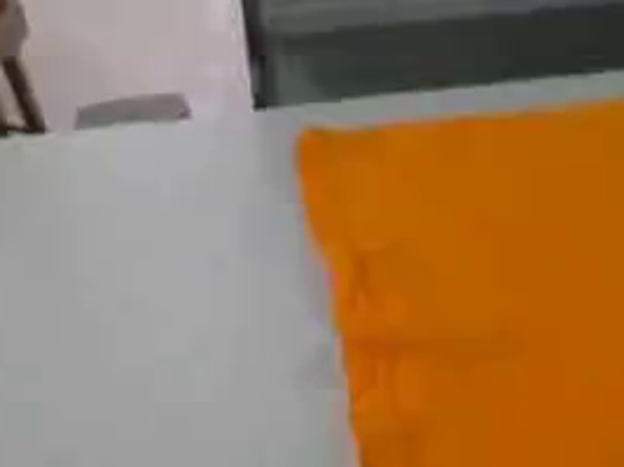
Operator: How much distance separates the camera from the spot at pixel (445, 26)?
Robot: 167.5 centimetres.
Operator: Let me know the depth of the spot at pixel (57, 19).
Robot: 186.4 centimetres.
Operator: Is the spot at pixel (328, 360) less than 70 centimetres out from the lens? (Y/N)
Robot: Y.
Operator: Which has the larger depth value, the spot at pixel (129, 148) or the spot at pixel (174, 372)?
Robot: The spot at pixel (129, 148).
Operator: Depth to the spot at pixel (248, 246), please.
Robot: 44.4 centimetres.
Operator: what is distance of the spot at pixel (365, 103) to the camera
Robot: 65.2 centimetres.
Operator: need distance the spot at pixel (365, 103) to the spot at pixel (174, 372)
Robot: 36.9 centimetres.
